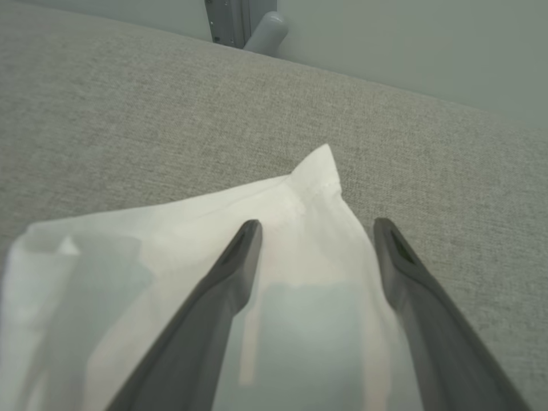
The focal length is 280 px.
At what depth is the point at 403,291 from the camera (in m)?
0.08

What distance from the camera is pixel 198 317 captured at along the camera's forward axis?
0.07 metres

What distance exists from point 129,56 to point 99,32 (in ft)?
0.10

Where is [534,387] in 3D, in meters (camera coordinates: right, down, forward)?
(0.088, 0.063, 0.083)

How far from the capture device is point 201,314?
0.07 meters

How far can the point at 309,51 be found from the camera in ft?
1.33

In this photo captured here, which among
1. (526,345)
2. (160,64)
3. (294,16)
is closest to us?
(526,345)

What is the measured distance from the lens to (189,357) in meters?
0.06

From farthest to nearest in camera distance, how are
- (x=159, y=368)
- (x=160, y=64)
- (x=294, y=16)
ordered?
(x=294, y=16) > (x=160, y=64) > (x=159, y=368)

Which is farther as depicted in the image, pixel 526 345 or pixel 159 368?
pixel 526 345

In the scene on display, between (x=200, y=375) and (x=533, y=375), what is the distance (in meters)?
0.11

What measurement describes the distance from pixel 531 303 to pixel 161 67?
196 mm

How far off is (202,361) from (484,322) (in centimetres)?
9.5

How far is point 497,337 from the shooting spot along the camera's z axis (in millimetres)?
90

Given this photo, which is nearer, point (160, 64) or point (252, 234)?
point (252, 234)

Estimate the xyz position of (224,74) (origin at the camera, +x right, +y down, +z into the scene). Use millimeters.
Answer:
(-25, -68, 148)

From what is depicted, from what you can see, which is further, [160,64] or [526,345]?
[160,64]

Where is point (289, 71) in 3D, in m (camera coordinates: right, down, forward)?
(0.008, -0.075, 0.155)

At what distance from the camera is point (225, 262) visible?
3.45 inches

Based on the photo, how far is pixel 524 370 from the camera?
8.5 cm

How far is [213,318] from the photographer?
0.242 ft

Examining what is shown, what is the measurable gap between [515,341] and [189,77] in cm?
18.0
